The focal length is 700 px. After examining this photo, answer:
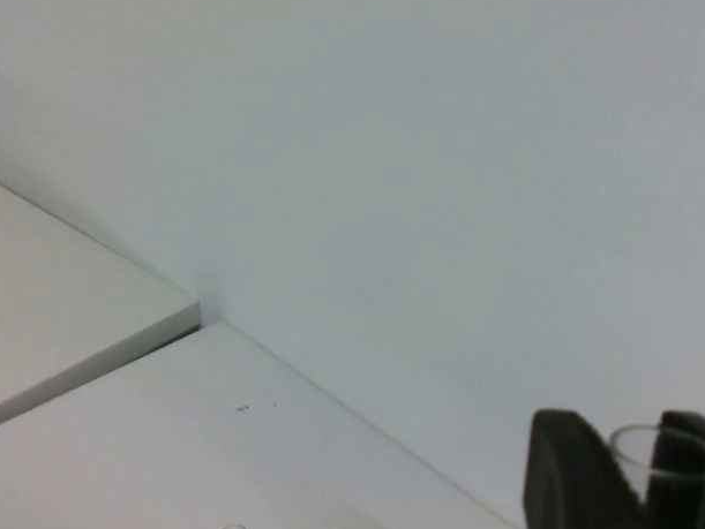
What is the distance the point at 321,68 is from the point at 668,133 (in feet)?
0.789

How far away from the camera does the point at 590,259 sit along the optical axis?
0.413 meters

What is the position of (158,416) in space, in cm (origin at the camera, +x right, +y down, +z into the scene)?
(-17.4, 13.7, 62.3)

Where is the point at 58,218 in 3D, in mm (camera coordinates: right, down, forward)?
(-391, -61, 924)

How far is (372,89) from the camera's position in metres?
0.471

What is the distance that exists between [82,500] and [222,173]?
29.7 centimetres

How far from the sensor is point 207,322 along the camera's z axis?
0.765 meters

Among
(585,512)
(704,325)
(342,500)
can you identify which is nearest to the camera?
(585,512)

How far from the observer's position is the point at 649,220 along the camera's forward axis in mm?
379

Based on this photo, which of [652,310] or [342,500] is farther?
[342,500]

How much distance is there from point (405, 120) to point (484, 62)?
74 mm

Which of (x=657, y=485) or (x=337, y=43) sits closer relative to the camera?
(x=657, y=485)

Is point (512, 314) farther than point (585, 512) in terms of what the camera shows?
Yes

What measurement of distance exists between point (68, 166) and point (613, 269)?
667 millimetres

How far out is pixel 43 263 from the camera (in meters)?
0.821

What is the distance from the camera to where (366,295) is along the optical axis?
1.846 ft

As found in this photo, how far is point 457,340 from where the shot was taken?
0.515 meters

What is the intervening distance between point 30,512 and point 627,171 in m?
0.486

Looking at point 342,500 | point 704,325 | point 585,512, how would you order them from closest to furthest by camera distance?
1. point 585,512
2. point 704,325
3. point 342,500

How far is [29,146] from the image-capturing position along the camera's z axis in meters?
0.892

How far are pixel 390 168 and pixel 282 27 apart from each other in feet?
0.431

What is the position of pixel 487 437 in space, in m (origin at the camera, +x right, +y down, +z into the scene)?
(0.102, 0.132, 0.534)

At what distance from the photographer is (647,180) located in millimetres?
370
